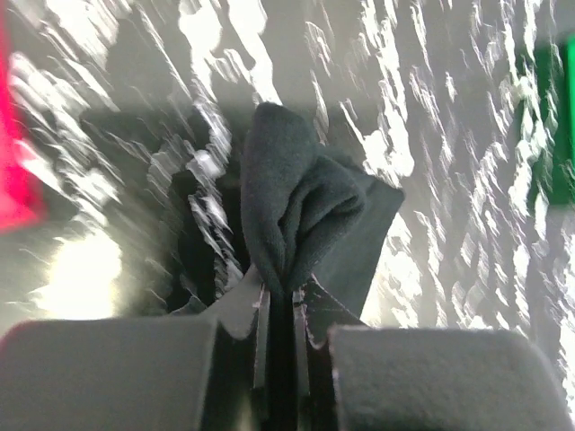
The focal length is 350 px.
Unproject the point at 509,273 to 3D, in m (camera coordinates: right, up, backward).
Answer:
(0.282, -0.070, -0.443)

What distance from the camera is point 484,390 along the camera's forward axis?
0.100ft

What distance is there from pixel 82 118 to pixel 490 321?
0.487 meters

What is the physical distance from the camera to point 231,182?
0.946ft

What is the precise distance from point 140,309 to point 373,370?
270mm

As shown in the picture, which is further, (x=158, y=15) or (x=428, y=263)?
(x=428, y=263)

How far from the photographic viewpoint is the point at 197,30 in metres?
0.265

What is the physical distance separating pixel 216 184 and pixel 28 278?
147 mm

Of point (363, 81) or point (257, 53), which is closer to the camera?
point (257, 53)

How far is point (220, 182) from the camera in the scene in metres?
0.285

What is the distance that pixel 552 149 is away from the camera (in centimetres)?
44.7

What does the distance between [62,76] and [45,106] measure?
0.91 inches

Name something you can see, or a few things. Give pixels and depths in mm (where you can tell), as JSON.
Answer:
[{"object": "red t-shirt", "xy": [13, 171], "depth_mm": 225}, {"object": "black t-shirt", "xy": [292, 202]}]

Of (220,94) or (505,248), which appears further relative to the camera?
(505,248)

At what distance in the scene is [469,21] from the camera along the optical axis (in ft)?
1.211

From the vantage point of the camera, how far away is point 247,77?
0.284 m

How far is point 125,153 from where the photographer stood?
255mm

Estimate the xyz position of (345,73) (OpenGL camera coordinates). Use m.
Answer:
(0.052, 0.133, -0.318)
